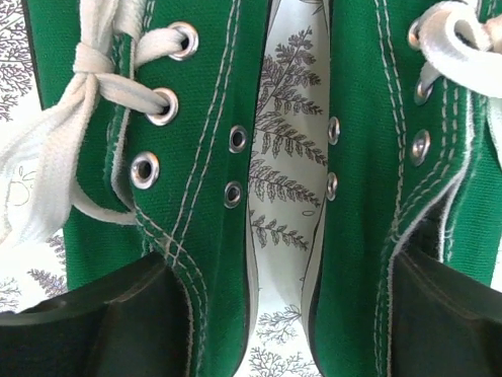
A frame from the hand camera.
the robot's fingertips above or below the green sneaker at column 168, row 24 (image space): below
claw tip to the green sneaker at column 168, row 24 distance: 8.3 centimeters
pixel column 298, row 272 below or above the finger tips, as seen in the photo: below
